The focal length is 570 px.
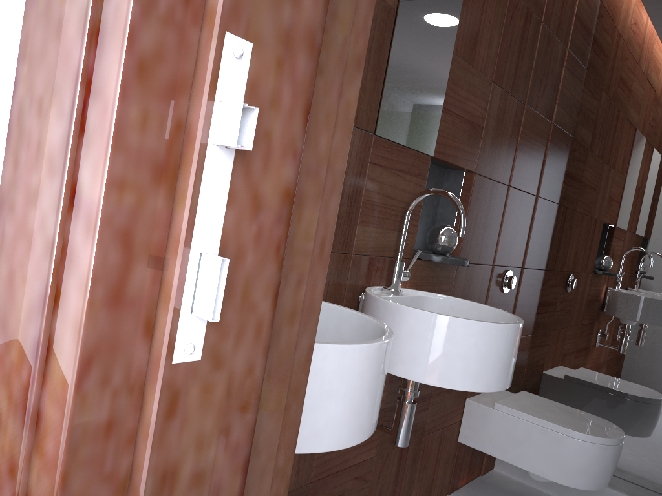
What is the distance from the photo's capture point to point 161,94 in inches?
8.8

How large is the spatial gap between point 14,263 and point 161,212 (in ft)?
0.23

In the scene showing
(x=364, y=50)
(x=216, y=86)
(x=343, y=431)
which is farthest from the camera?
(x=343, y=431)

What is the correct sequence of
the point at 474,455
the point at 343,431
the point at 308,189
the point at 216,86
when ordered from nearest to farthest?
the point at 216,86 < the point at 308,189 < the point at 343,431 < the point at 474,455

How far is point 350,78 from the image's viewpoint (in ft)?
1.12

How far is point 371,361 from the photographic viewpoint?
90cm

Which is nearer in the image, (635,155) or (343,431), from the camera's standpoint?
(343,431)

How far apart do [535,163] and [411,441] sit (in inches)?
49.2

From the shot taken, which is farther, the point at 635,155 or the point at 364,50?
the point at 635,155

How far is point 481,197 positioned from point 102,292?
6.43 feet

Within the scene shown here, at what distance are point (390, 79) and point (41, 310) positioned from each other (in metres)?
1.38

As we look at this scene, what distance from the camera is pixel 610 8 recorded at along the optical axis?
2621mm

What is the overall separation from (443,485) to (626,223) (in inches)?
54.4

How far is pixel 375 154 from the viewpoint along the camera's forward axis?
1.51 metres

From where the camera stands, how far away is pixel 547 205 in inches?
102

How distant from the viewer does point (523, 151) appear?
2282mm

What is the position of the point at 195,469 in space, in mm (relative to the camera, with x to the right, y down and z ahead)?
(-61, 100, 258)

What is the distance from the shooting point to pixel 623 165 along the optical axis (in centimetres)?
255

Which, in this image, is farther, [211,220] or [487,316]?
[487,316]

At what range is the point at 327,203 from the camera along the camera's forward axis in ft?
1.14

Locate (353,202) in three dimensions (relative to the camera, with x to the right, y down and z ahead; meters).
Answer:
(0.06, -0.12, 1.48)

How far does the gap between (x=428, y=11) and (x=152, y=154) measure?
5.00 feet

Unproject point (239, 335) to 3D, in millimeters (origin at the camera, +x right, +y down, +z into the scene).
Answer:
(-42, 40, 265)
